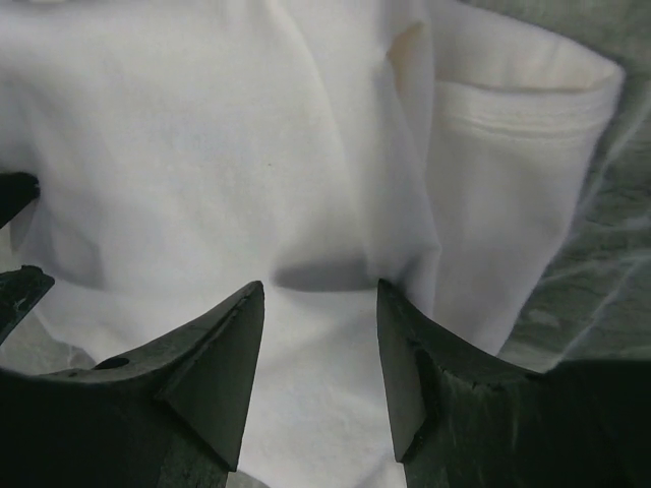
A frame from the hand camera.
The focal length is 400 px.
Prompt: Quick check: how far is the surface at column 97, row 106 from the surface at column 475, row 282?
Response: 16.6 centimeters

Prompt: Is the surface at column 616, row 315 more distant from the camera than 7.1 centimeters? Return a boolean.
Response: true

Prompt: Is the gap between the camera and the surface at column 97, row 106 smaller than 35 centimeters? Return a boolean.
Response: true

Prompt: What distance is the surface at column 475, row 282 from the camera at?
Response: About 13.1 centimeters.

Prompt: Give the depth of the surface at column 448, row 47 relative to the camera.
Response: 10.7 centimeters, roughly.

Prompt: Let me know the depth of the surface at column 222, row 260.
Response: Depth: 17.2 centimeters.

